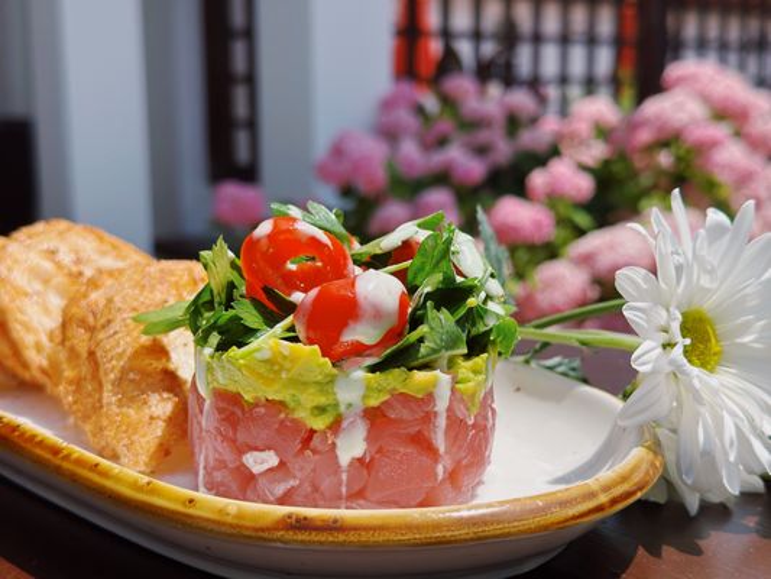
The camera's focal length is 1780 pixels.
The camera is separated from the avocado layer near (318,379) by 42.8 cm.
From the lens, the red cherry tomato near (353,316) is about 42.6 cm away.
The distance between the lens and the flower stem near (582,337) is 50.1 cm.
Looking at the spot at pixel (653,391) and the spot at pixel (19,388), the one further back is the spot at pixel (19,388).
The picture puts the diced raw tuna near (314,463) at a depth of 43.7 cm.
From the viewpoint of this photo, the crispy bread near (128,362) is 49.8 cm away.
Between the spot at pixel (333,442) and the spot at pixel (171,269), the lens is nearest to the spot at pixel (333,442).
